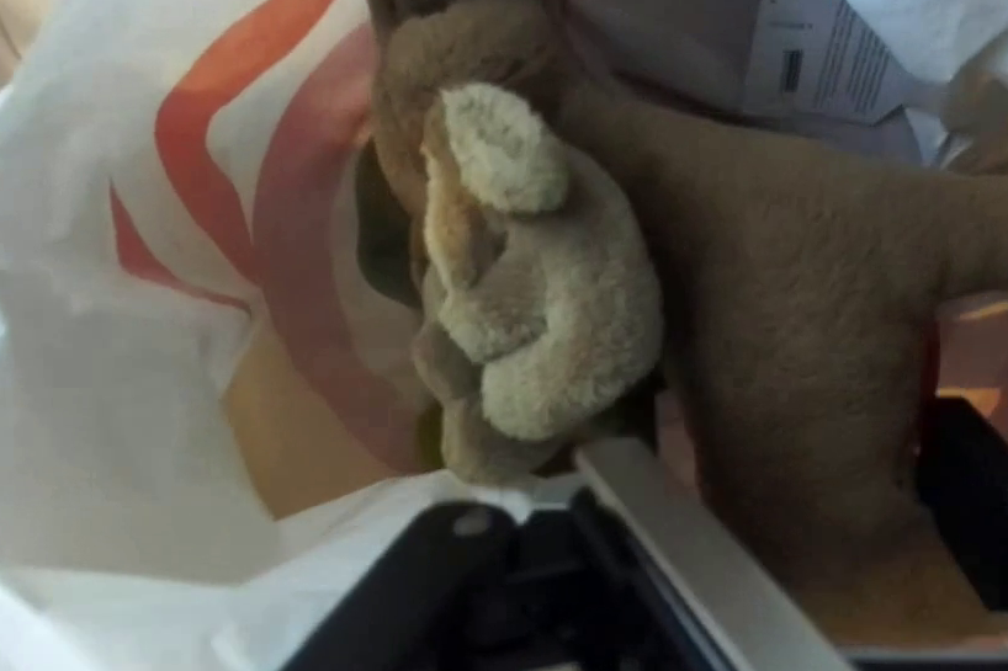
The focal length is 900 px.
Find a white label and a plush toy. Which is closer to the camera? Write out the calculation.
White label: at (825, 70), depth ~ 23.9 cm
Plush toy: at (813, 243), depth ~ 13.5 cm
Comparison: 13.5 < 23.9
Answer: plush toy
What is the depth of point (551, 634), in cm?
11.4
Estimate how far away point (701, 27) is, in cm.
23.4
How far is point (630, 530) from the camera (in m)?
0.111
